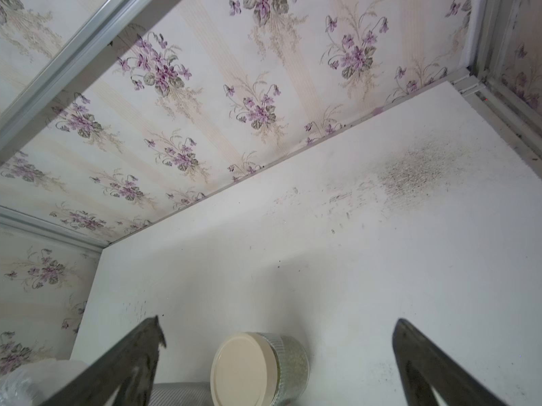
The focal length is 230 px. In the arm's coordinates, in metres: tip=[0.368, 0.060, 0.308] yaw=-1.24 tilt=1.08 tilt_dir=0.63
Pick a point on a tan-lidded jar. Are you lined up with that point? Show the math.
Tan-lidded jar: pixel (260, 369)
Where the gripper would land if lowered vertically: (377, 344)
Offset right in the image: about -0.105 m
Offset up in the image: about -0.024 m
Image right, in the arm's axes = (cos(yaw), sin(yaw)) = (cos(-1.24), sin(-1.24)) = (0.325, -0.946)
Image up, in the arm's axes = (-sin(yaw), cos(yaw)) = (0.946, 0.325)
Move = offset right * image right + offset up * image up = -0.105 * (0.325, -0.946) + (-0.024) * (0.946, 0.325) = (-0.057, 0.092) m
New position = tip + move = (0.368, 0.060) + (-0.057, 0.092) = (0.311, 0.152) m
Length of the move = sqrt((-0.057)^2 + 0.092^2) = 0.108 m
Lined up (within 0.02 m)? 0.108 >= 0.02, so no
